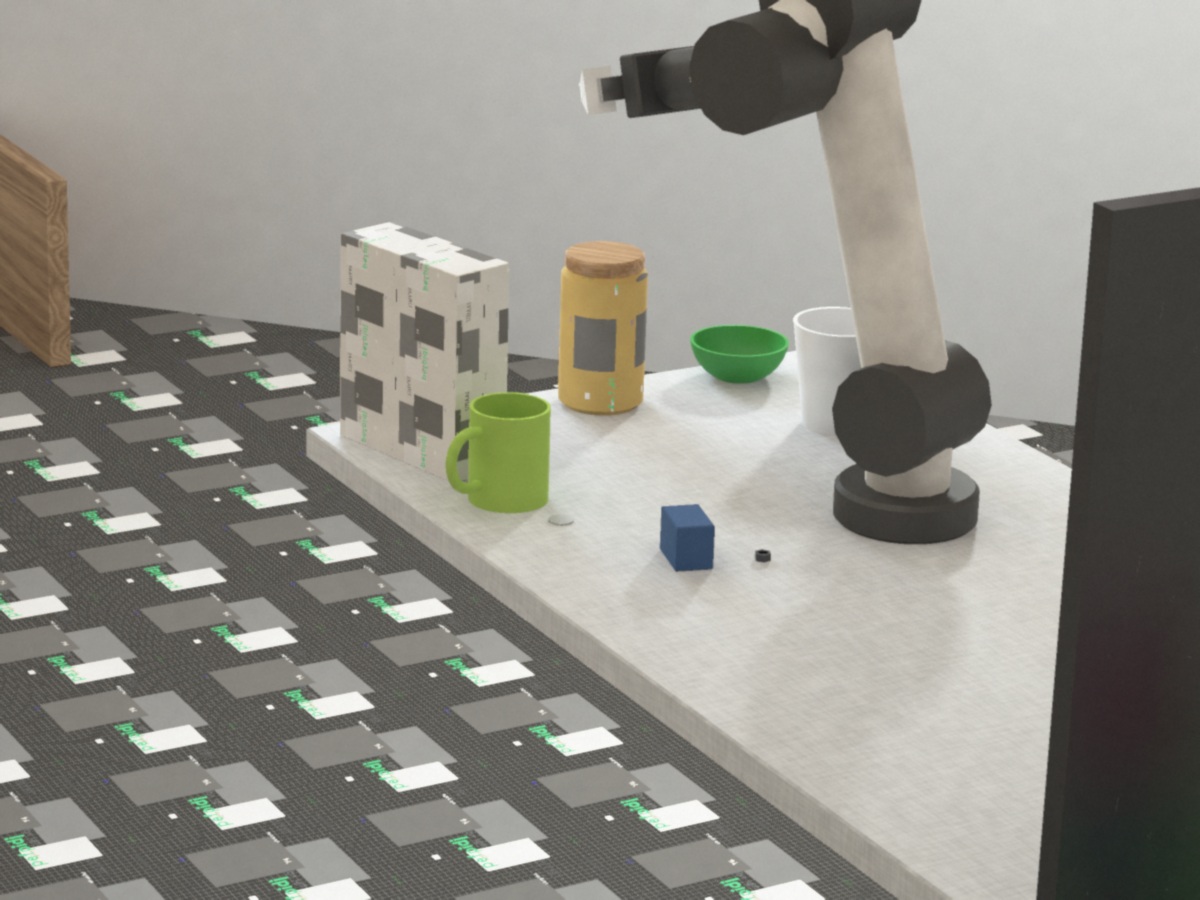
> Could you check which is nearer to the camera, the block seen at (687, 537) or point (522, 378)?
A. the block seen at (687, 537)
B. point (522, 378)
A
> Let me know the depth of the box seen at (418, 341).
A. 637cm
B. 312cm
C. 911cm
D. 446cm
B
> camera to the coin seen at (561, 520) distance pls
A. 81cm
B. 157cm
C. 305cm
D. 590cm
C
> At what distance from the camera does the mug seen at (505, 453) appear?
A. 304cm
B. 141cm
A
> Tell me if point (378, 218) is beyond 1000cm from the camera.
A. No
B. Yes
A
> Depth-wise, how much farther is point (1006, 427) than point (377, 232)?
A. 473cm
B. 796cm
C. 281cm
C
